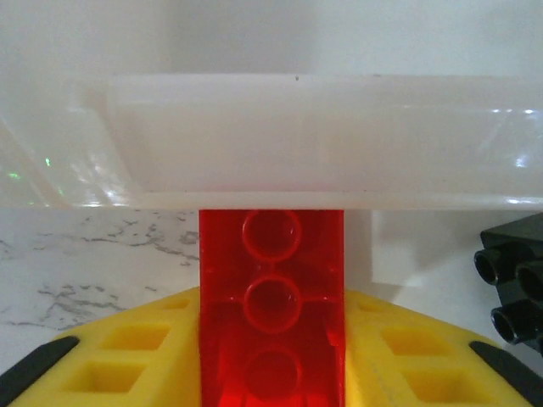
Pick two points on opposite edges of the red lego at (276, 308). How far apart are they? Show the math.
Actual size ≈ 3.1 cm
Edges: (200, 308), (343, 308)
Size in the image = 343 - 200 = 143 px
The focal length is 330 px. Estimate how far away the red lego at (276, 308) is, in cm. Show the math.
Distance from the camera = focal length · actual size / size in the image = 330 · 3.1 / 143 = 7.2 cm
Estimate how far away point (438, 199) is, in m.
0.061
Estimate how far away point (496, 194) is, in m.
0.060
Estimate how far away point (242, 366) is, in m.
0.073
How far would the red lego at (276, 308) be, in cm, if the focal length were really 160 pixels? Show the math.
Distance from the camera = focal length · actual size / size in the image = 160 · 3.1 / 143 = 3.5 cm
